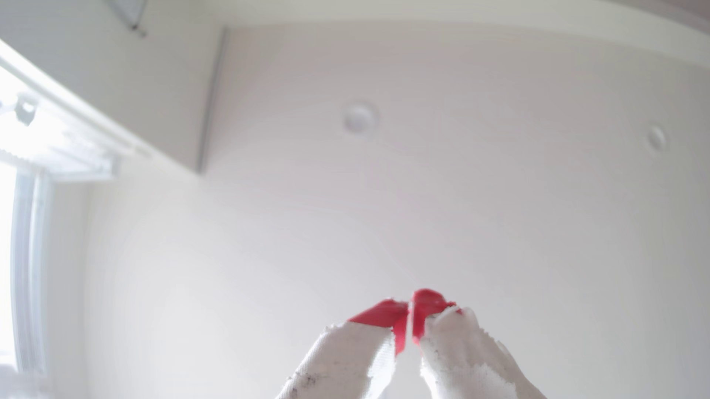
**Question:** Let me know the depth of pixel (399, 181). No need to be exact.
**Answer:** 1.4 metres

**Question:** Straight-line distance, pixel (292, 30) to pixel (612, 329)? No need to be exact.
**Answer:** 1.5 metres

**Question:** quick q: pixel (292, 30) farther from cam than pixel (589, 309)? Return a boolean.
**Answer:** True

